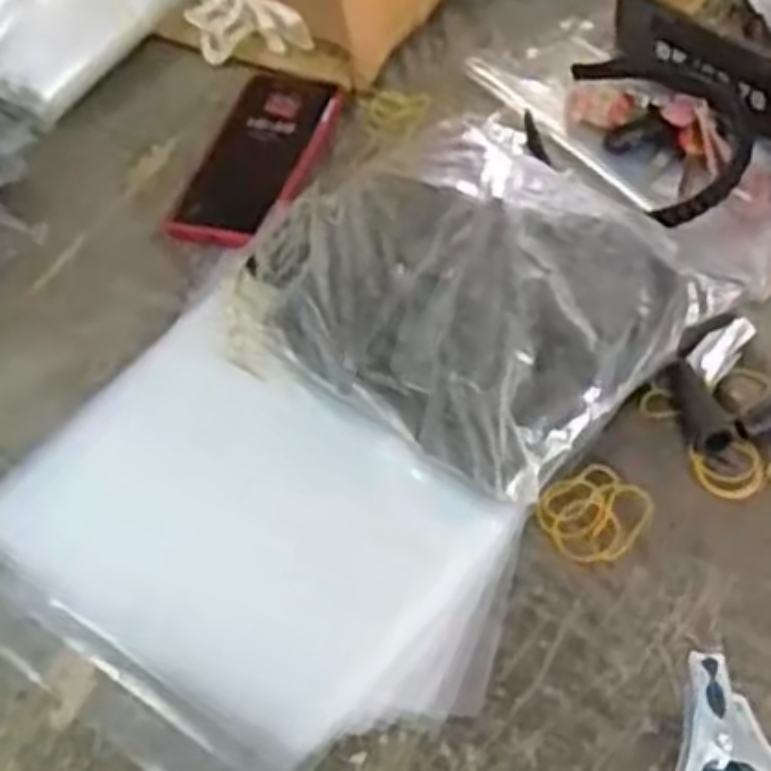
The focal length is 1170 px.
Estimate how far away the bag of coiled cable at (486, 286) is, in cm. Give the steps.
Edge pixels: (315, 186), (586, 448)
Real size ≈ 23.1 cm
Size in pixels = √((586 − 315)² + (448 − 186)²) = 377 px
Depth = focal length × real size / size in pixels = 1170 × 23.1 / 377 = 71.7 cm
